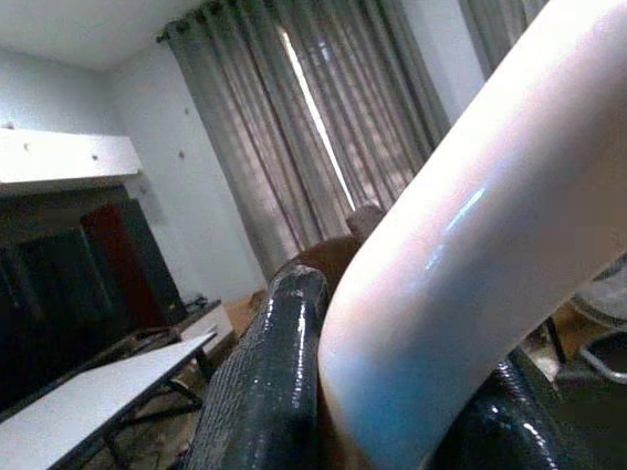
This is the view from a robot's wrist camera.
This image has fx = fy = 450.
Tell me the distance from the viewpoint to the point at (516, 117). 2.2 inches
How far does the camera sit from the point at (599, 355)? 39.0 inches
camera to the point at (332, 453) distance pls 2.5 inches
